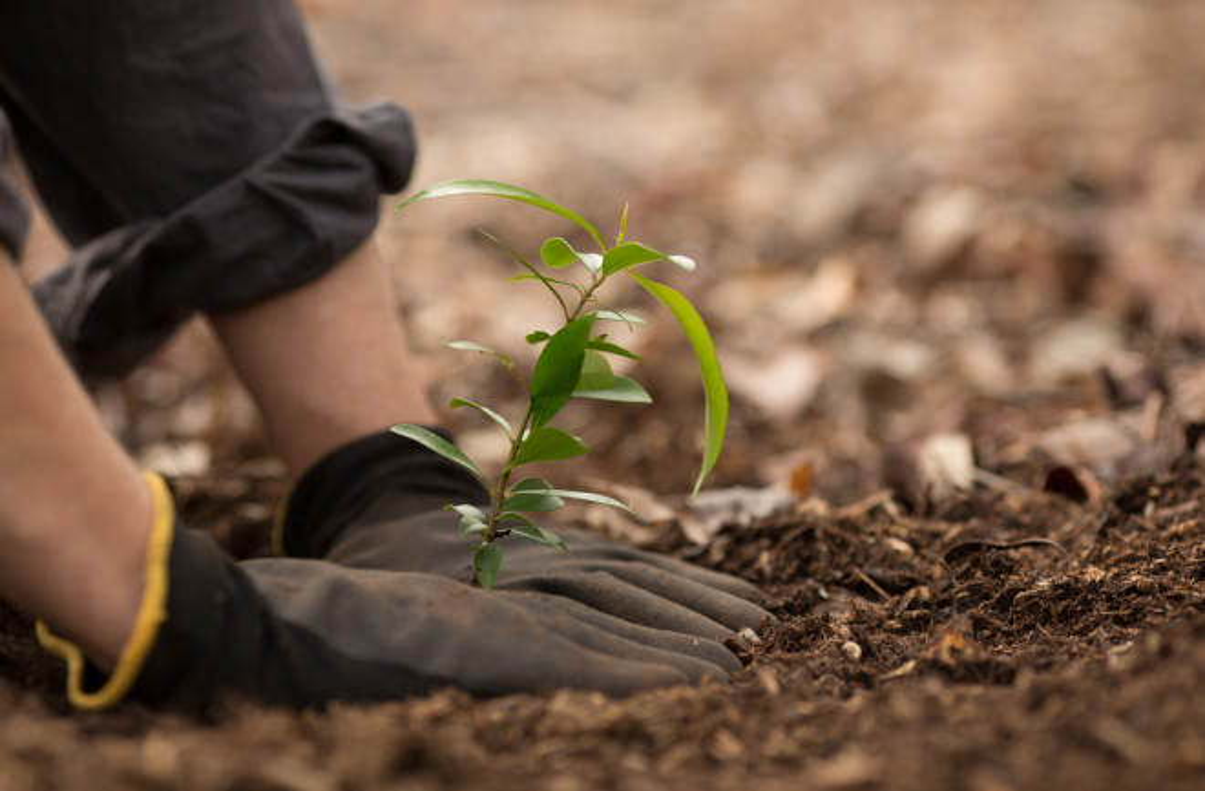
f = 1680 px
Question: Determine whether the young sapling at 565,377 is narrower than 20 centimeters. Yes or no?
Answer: yes

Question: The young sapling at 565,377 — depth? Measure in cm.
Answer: 56.9 centimeters, roughly.

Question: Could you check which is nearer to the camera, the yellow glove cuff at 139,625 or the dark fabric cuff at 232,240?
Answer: The yellow glove cuff.

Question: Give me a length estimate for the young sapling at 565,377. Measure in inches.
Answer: Around 5.4 inches long.

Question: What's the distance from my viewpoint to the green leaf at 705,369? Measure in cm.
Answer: Close to 55.5 centimeters.

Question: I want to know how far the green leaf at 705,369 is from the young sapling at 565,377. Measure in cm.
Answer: roughly 4.9 centimeters

